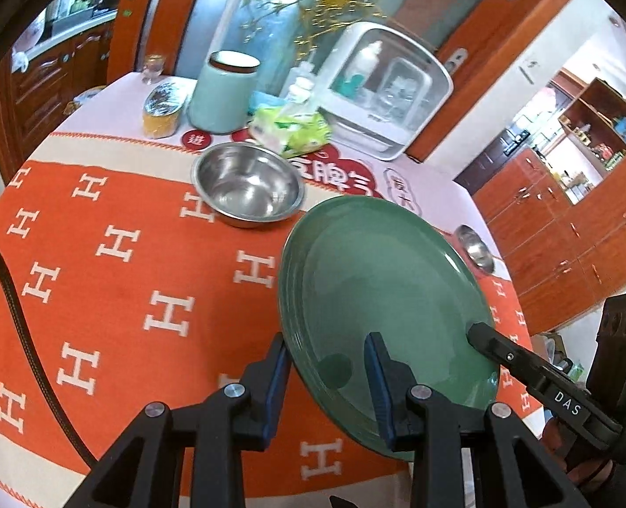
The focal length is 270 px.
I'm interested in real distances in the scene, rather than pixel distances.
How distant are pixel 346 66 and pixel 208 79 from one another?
0.909 feet

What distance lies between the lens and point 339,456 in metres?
0.226

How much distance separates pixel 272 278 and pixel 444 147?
719 mm

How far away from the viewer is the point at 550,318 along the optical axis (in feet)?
4.166

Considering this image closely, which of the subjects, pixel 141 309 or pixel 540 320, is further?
pixel 540 320

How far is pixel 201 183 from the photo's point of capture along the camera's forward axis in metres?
0.299

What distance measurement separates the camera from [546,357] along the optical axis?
1.090 metres

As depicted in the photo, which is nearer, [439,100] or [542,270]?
[439,100]

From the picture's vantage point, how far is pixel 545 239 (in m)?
1.418

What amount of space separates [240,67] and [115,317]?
38.9cm

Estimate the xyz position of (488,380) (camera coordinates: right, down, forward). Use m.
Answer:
(0.125, 0.089, 0.148)

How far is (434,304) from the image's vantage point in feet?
0.597

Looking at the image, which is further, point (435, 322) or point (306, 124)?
point (306, 124)

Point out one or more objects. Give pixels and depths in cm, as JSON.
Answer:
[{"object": "green plate", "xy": [383, 291], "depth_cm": 16.8}]

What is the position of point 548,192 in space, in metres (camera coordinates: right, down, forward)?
(1.750, -0.507, 1.418)

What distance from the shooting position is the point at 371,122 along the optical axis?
52.2 cm

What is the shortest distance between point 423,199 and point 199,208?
51.3 cm

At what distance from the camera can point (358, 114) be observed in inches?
19.89
